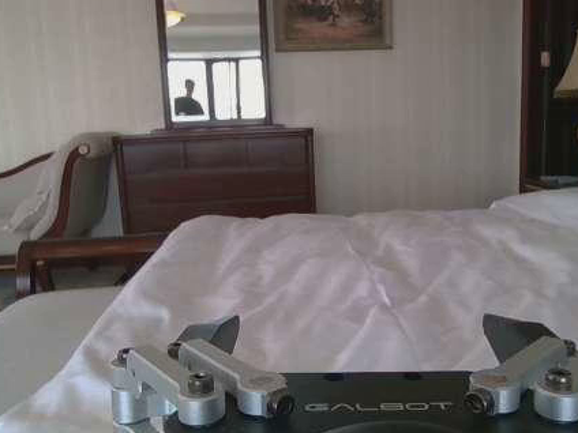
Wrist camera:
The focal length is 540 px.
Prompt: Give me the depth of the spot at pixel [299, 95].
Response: 3.66m

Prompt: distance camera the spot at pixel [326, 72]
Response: 3.65m

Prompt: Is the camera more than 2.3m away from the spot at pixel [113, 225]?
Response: yes

